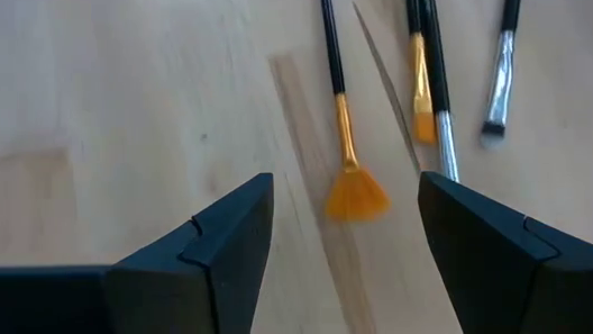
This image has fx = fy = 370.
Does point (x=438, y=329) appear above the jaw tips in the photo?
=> No.
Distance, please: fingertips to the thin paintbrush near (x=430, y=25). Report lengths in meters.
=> approx 0.087 meters
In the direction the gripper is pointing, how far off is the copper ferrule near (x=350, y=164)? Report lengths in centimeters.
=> The copper ferrule near (x=350, y=164): 3.3 centimeters.
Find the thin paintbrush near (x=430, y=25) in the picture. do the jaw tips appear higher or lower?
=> In the picture, the jaw tips appear lower than the thin paintbrush near (x=430, y=25).
